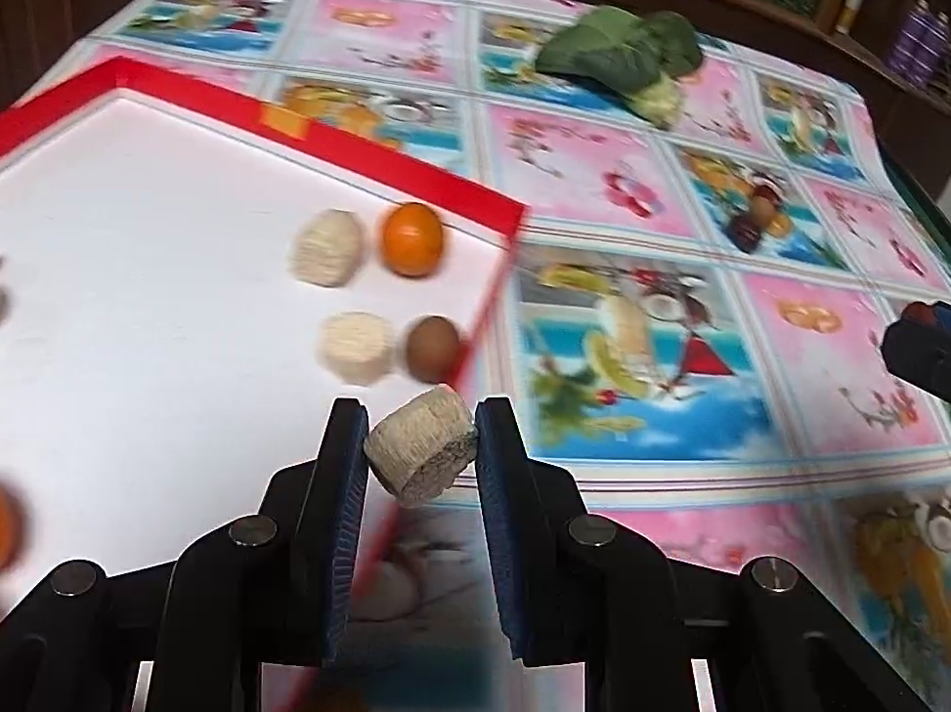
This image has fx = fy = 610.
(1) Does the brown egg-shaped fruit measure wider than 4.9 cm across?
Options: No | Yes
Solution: No
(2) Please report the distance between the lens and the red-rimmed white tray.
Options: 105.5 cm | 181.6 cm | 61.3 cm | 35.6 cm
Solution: 35.6 cm
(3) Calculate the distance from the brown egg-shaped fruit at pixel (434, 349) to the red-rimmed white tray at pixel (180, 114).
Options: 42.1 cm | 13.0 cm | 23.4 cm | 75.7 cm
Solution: 23.4 cm
